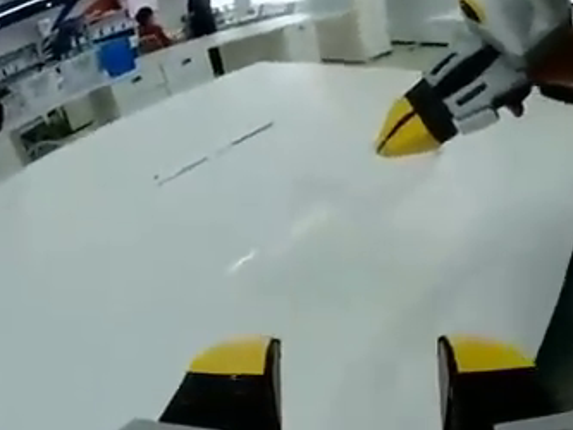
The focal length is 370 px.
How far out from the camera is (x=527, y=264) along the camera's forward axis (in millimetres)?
293

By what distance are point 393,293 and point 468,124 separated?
164 millimetres

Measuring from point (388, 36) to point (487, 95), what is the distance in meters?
4.652

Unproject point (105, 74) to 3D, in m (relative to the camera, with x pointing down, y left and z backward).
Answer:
(-0.905, 1.301, -2.182)

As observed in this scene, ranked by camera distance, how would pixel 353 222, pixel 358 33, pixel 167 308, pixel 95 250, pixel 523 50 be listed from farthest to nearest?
pixel 358 33 → pixel 95 250 → pixel 353 222 → pixel 167 308 → pixel 523 50

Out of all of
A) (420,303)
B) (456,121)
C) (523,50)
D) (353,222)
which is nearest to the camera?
(523,50)

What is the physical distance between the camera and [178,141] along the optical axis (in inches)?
30.42

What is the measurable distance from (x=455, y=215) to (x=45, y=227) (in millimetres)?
673

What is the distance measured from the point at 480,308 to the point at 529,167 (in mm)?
266

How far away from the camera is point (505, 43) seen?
0.185m

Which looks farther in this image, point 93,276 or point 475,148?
point 475,148

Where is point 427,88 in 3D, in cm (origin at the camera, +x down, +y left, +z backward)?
(-9.9, -11.0, -26.0)

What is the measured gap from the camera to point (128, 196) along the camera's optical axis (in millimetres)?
598

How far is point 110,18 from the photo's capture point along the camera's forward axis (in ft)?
14.360

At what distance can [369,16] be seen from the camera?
377.4cm

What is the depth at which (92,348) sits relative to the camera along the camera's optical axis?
0.328 metres

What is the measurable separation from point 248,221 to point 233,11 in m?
5.330

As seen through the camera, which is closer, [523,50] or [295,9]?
[523,50]

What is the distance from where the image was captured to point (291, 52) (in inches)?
117.94

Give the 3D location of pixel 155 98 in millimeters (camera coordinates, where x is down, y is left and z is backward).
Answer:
(-759, 927, -2313)

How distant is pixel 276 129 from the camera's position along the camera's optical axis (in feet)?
2.338

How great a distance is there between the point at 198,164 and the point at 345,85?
45.9cm
